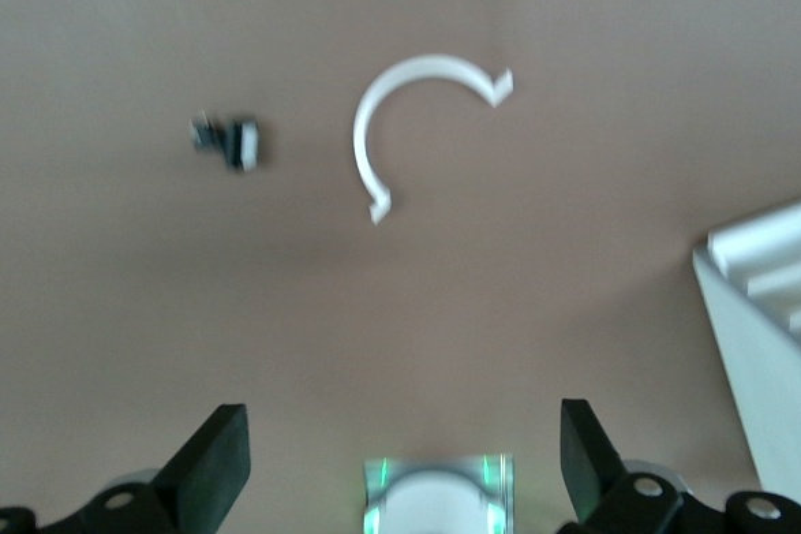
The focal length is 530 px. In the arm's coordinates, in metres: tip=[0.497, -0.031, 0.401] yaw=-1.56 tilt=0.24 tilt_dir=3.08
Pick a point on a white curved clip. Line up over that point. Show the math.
White curved clip: pixel (434, 66)
Going straight down, the gripper lands at: (437, 146)
Gap right in the image ~ -0.001 m
Gap up in the image ~ 0.081 m
Image right, in the arm's axes = (cos(yaw), sin(yaw)) = (cos(-1.56), sin(-1.56)) = (0.011, -1.000)
Image up, in the arm's axes = (-sin(yaw), cos(yaw)) = (1.000, 0.011)
Move = gap right * image right + gap up * image up = -0.001 * (0.011, -1.000) + 0.081 * (1.000, 0.011) = (0.081, 0.002) m
New position = tip + move = (0.497, -0.031) + (0.081, 0.002) = (0.578, -0.029) m
Distance to move = sqrt(0.081**2 + 0.002**2) = 0.081 m
Lined up to begin with (within 0.02 m)? 0.081 >= 0.02, so no
